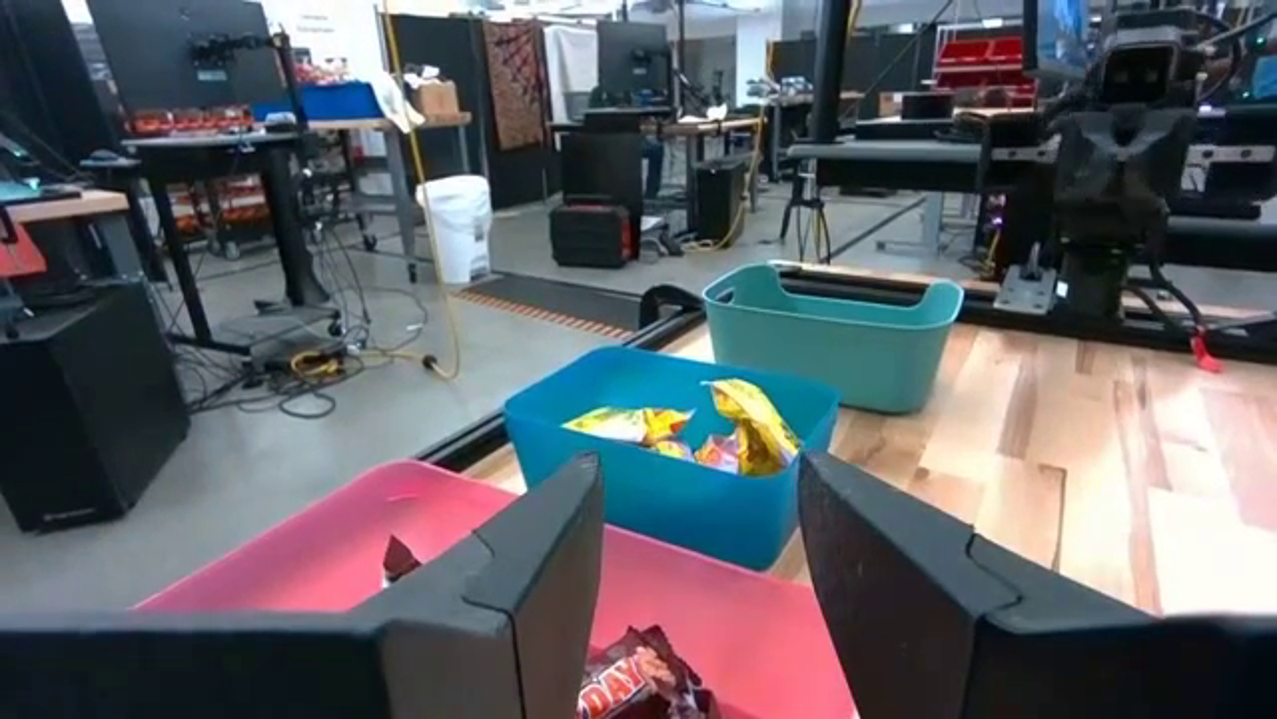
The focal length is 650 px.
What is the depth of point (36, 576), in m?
1.661
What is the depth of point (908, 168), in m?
1.015
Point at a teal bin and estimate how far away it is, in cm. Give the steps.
Location: (858, 346)
Edges: (709, 327), (942, 349)
Size in the image = √((942 − 709)² + (349 − 327)²) = 234 px
True size ≈ 18.0 cm
Distance = focal length × true size ÷ size in the image = 650 × 18.0 ÷ 234 = 50.0 cm
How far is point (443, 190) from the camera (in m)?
3.827
